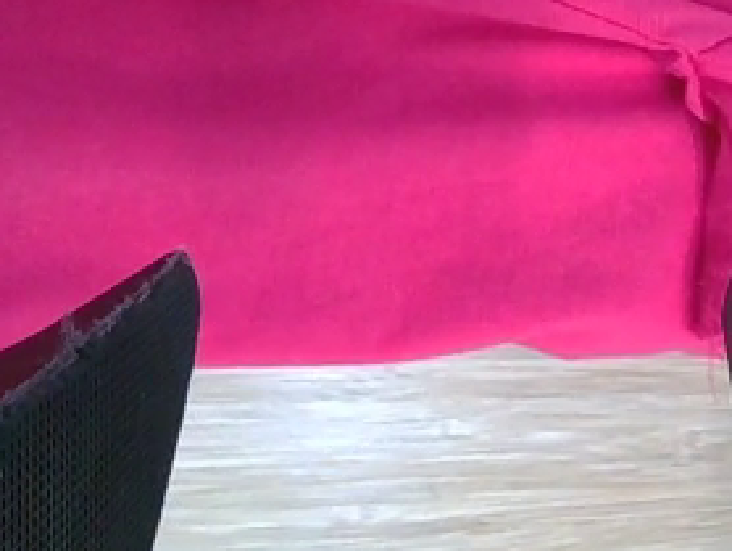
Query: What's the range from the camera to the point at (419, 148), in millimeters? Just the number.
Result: 228
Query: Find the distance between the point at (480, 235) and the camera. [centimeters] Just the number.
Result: 23.8
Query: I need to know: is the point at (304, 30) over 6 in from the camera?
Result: yes
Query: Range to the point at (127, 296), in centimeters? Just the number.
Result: 13.6
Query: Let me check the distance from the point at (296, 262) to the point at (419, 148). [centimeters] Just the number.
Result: 3.6
